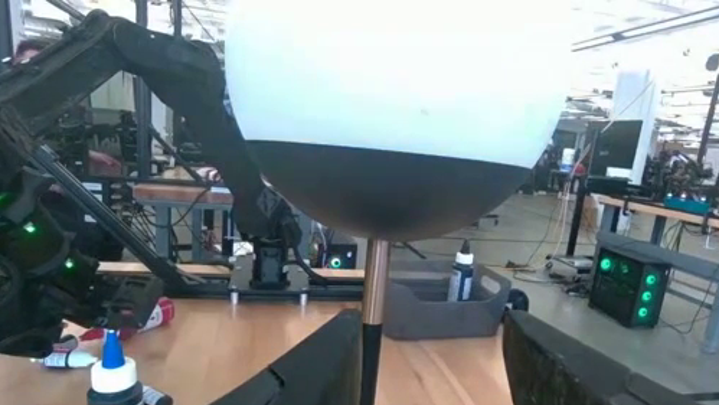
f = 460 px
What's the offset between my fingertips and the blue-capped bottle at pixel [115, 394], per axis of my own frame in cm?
Approximately 20.0 cm left, 14.6 cm down and 17.0 cm forward.
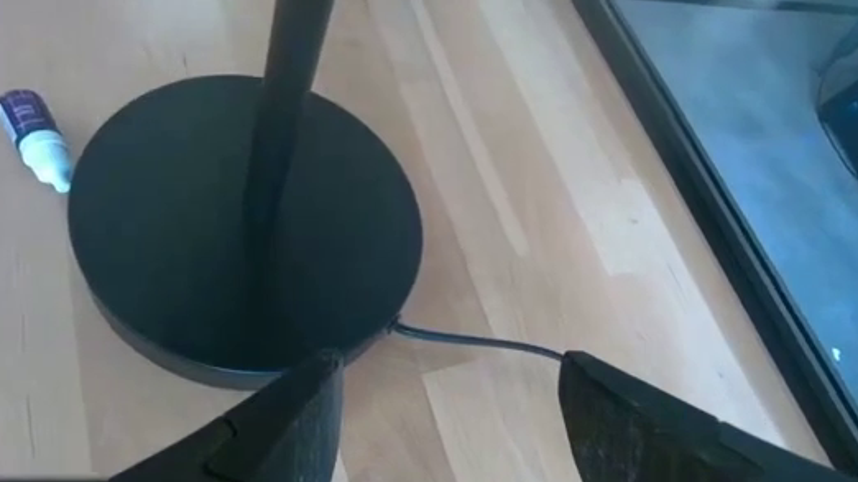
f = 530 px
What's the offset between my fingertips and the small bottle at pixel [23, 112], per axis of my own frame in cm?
Approximately 17.3 cm left, 5.0 cm up and 14.3 cm forward.
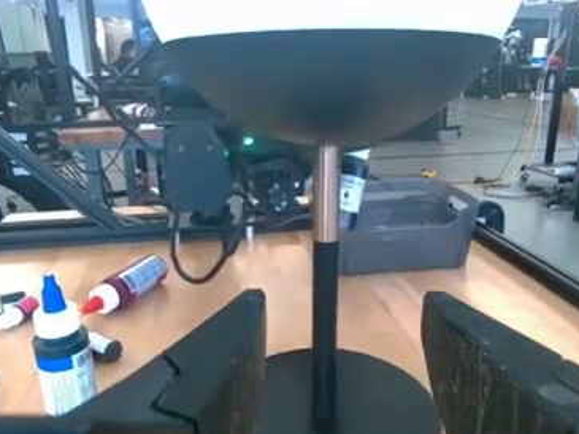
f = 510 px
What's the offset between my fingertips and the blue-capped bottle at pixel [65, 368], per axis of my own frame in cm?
Approximately 16.0 cm left, 14.3 cm down and 18.3 cm forward.
